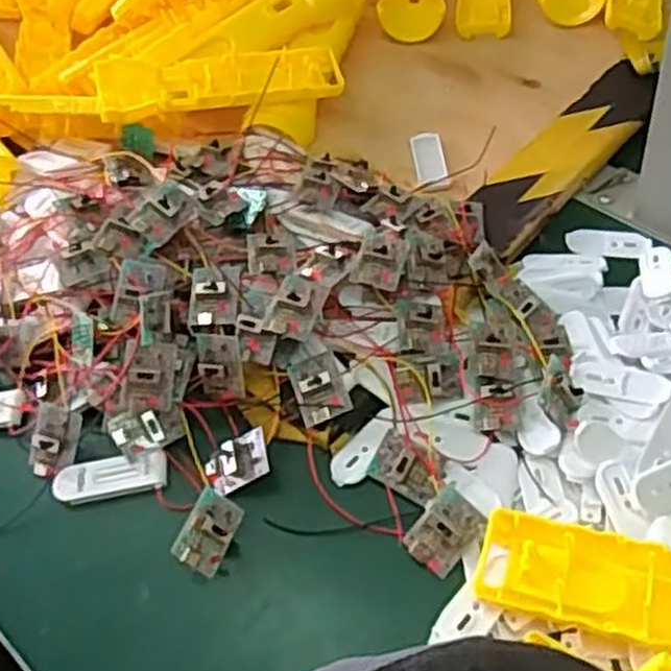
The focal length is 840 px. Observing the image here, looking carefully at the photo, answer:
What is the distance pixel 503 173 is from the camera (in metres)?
0.53

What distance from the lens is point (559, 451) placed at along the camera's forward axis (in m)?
0.41

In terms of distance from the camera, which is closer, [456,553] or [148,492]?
[456,553]

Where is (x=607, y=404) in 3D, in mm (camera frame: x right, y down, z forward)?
(137, 34, 419)

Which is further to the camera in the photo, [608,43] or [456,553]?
[608,43]

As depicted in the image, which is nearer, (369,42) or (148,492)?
(148,492)

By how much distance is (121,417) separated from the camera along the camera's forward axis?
45.5 cm

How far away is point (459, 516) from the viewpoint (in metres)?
0.41

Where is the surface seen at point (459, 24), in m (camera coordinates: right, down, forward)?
(0.096, -0.239, 0.619)

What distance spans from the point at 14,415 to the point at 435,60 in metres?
0.38

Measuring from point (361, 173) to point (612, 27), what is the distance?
239 mm

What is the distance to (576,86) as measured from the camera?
56.9cm

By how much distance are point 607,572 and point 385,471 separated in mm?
114

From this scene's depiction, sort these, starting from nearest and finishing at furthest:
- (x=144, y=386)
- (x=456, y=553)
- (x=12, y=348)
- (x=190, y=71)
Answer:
(x=456, y=553) < (x=144, y=386) < (x=12, y=348) < (x=190, y=71)

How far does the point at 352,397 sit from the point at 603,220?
0.20m

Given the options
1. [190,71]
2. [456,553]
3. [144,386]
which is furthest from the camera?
[190,71]

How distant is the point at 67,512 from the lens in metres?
0.46

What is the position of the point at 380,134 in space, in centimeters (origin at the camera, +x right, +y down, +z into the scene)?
(3.2, -14.4, 58.5)

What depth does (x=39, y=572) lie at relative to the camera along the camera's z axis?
44.4 cm

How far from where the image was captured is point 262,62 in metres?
0.56

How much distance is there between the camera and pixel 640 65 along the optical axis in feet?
1.86

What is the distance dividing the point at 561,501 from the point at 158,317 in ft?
0.74

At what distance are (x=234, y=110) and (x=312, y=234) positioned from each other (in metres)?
0.13
